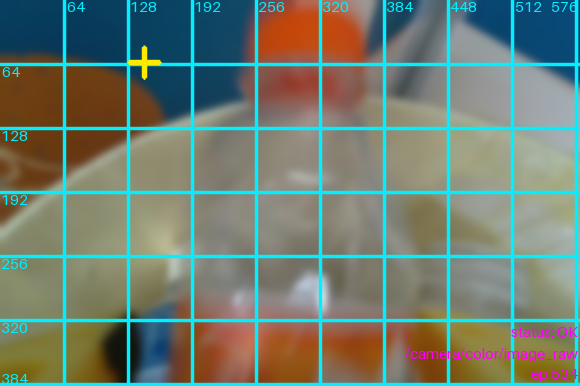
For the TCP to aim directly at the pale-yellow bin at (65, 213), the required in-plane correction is 7.0 centimetres to the left and 0.5 centimetres up.
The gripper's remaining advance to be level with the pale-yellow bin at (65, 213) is 4.6 centimetres.
